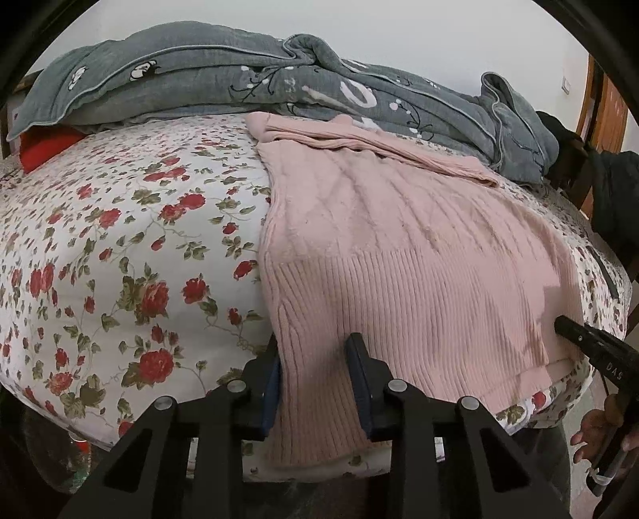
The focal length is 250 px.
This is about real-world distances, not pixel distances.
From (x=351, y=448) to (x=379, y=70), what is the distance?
822 millimetres

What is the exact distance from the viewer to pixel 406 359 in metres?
0.112

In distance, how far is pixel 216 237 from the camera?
5.25 inches

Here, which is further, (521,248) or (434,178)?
(434,178)

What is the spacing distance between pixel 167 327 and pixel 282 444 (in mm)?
81

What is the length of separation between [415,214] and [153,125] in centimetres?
55.6

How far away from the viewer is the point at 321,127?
0.271m

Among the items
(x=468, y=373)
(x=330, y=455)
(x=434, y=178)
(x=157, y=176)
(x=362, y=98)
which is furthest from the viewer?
(x=362, y=98)

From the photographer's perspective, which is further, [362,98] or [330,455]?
[362,98]

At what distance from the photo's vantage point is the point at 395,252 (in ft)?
0.440

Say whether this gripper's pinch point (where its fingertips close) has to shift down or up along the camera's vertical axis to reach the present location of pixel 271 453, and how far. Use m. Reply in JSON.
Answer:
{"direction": "down", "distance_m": 0.042}

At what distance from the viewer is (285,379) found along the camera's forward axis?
9.7cm

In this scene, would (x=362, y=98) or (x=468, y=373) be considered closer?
(x=468, y=373)

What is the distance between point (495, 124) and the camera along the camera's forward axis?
1.574ft

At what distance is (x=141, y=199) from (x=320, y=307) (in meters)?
0.157

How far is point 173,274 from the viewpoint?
11.8cm

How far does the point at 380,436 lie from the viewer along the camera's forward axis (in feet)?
0.204

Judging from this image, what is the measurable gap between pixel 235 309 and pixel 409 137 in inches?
23.04

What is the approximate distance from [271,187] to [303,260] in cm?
7.8

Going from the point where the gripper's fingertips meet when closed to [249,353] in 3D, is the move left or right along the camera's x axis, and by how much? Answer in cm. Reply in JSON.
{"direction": "left", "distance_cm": 3.2}

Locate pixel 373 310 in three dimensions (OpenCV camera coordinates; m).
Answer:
(0.029, 0.016, 0.118)

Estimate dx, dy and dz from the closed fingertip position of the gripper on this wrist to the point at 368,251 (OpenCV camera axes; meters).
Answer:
(0.029, -0.049, 0.001)

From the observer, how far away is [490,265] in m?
0.149

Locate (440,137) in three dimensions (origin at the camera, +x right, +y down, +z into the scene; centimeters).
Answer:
(33.0, -36.9, 51.2)

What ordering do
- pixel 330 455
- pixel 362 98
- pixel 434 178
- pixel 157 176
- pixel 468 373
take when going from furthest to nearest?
pixel 362 98 → pixel 434 178 → pixel 157 176 → pixel 468 373 → pixel 330 455

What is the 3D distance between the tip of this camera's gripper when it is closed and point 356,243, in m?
0.058

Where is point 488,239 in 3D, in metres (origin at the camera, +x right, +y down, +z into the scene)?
(0.142, -0.031, 0.164)
